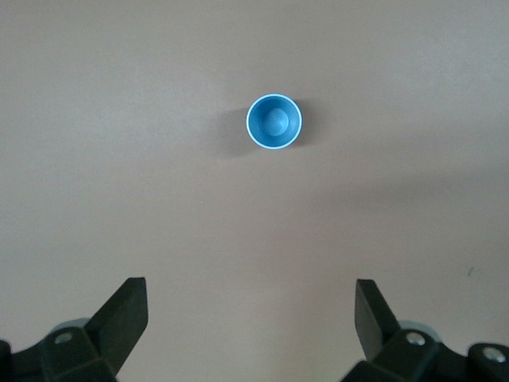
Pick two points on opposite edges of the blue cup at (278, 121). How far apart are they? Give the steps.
True size ≈ 8.6 cm
Opposite edges: (246, 121), (302, 121)
Apparent size = 302 − 246 = 56 px
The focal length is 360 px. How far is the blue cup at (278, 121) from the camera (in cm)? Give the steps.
Depth = focal length × true size / apparent size = 360 × 8.6 / 56 = 55.3 cm
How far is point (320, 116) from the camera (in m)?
0.60
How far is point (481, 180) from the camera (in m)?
0.62
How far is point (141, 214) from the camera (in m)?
0.62
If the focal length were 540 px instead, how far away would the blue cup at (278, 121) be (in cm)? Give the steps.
Depth = focal length × true size / apparent size = 540 × 8.6 / 56 = 82.9 cm
